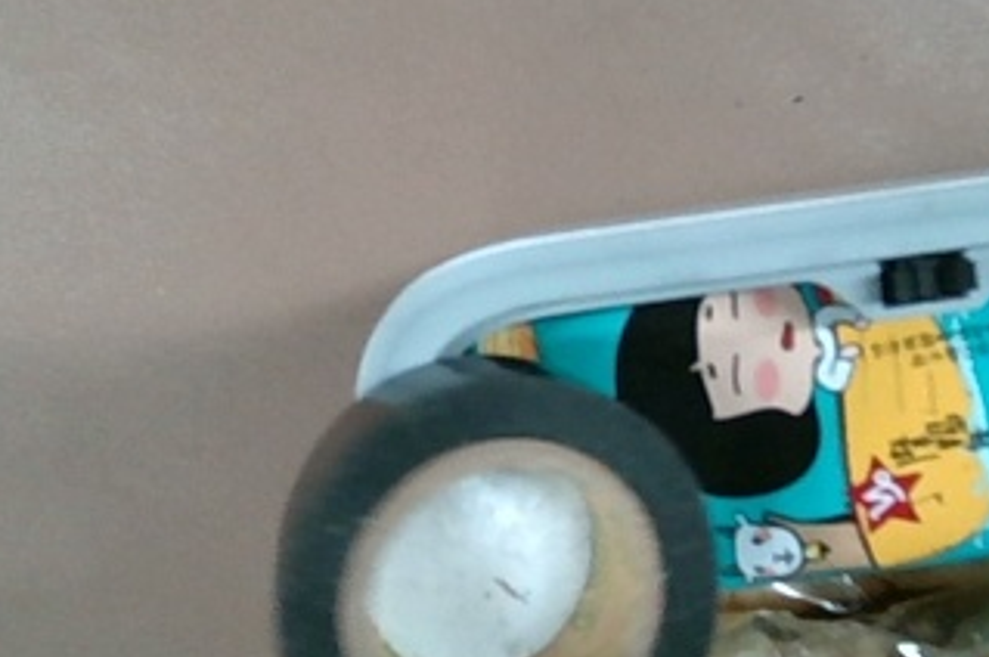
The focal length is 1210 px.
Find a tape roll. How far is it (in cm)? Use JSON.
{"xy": [497, 550], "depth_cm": 14.1}
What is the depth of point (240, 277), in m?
0.269
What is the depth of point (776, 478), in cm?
16.6
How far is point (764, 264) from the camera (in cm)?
15.3
